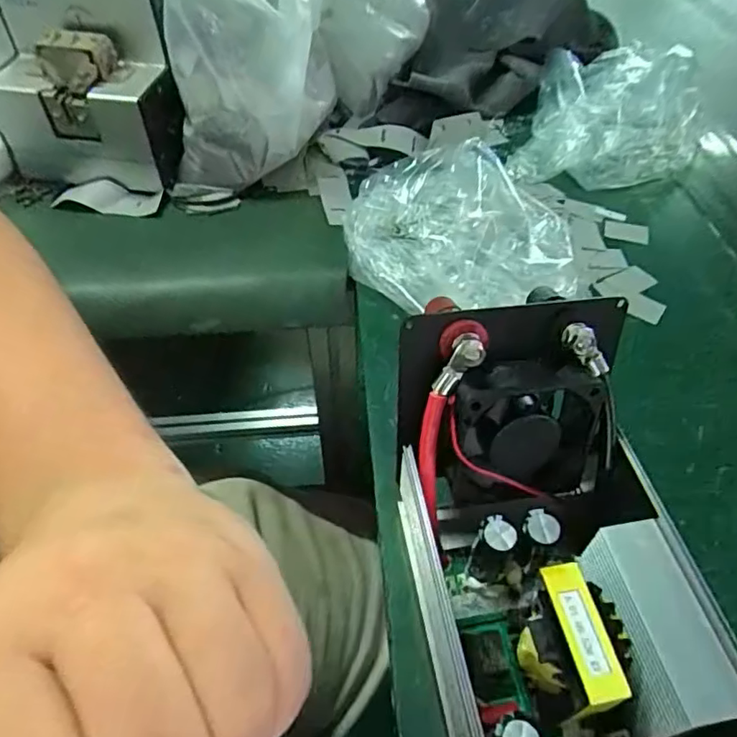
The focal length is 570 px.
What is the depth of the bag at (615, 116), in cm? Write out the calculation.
Edge pixels: (507, 156), (693, 156)
True size ≈ 16.2 cm
Size in pixels = 693 - 507 = 186 px
Depth = focal length · true size / size in pixels = 570 · 16.2 / 186 = 49.6 cm
